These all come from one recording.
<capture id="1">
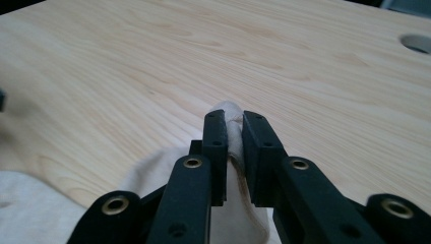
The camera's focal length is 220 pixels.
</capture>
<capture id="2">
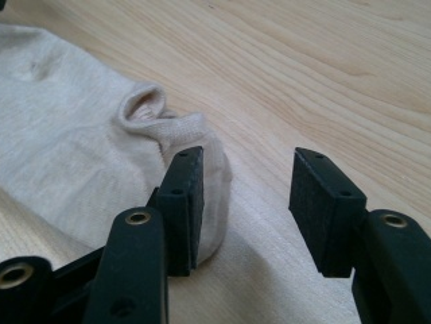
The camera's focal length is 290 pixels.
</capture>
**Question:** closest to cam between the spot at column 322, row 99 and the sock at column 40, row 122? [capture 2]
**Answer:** The sock at column 40, row 122.

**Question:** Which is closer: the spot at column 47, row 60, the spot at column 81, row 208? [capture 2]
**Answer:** The spot at column 81, row 208.

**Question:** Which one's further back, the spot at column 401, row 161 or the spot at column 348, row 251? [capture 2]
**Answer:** The spot at column 401, row 161.

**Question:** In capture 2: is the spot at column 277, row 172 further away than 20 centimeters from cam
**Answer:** No.

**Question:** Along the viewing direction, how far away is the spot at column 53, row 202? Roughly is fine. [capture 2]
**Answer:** 12 centimeters.

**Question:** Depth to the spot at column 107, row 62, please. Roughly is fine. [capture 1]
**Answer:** 26 centimeters.

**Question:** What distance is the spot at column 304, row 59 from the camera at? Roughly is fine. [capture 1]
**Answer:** 26 centimeters.

